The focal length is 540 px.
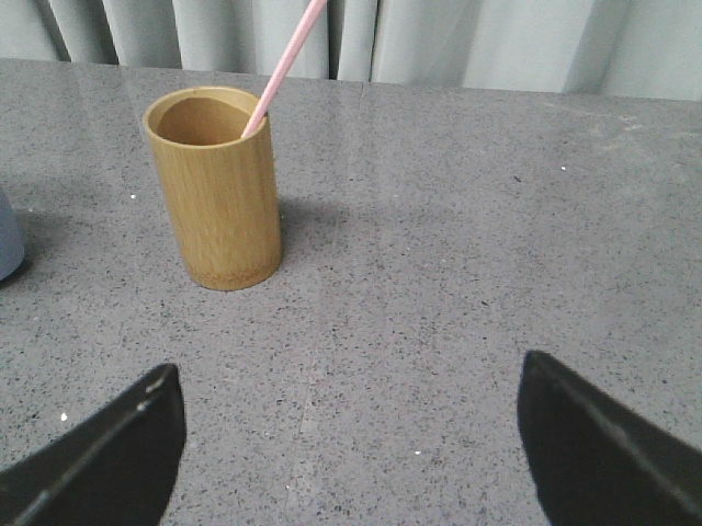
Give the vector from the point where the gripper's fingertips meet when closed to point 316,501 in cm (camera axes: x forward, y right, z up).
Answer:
(18.6, -2.0, -10.8)

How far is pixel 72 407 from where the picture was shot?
342mm

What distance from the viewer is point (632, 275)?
438 millimetres

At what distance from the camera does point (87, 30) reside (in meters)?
0.683

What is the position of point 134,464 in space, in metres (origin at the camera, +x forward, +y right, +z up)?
(0.088, -0.035, -0.035)

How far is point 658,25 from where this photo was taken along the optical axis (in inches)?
24.71

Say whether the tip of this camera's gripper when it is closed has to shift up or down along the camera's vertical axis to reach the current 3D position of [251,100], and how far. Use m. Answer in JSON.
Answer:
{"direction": "up", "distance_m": 0.134}

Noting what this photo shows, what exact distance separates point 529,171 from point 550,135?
0.080m

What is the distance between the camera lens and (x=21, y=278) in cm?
42.2

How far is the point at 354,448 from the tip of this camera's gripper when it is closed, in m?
0.227

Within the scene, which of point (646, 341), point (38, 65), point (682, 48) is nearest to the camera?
point (646, 341)

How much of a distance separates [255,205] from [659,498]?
0.325 m

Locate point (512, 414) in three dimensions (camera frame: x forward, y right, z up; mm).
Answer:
(345, 105, -104)

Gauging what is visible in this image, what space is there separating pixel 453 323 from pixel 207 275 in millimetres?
186

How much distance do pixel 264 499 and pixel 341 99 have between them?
1.541 ft

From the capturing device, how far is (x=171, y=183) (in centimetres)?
35.0

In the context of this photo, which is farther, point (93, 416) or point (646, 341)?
point (646, 341)

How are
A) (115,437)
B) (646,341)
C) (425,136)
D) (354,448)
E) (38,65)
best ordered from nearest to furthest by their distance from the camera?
(115,437) < (354,448) < (646,341) < (425,136) < (38,65)

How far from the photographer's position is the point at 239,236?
37.9 centimetres

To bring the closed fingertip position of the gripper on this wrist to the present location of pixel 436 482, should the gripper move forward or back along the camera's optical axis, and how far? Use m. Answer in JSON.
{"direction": "forward", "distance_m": 0.195}

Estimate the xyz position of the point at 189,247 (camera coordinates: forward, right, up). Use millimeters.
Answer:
(390, -114, 2)

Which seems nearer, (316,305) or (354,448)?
(354,448)

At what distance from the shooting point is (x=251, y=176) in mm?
352

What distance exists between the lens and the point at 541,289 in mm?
425

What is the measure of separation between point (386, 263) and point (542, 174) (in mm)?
207

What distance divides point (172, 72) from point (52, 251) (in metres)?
0.327
